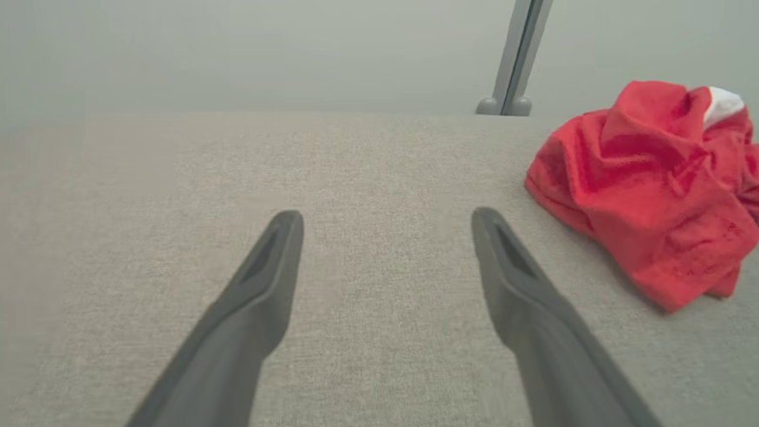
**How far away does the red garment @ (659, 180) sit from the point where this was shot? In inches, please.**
~10.1 in.

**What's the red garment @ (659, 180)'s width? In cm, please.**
~12.4 cm.

